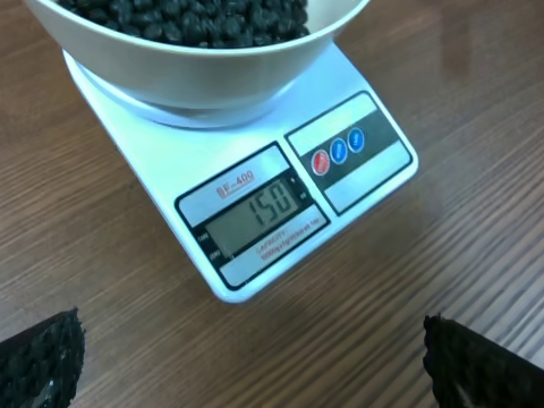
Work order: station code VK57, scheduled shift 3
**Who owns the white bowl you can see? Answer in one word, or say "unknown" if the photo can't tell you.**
Unknown

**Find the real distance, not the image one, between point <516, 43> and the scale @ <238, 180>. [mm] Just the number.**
287

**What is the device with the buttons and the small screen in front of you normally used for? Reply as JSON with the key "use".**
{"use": "weighing things"}

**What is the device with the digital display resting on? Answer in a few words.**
A brown wooden surface

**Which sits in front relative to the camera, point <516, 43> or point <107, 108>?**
point <107, 108>

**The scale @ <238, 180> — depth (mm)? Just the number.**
197

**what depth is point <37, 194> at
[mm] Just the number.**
195

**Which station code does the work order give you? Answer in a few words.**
VK57

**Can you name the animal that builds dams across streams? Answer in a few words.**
The beaver

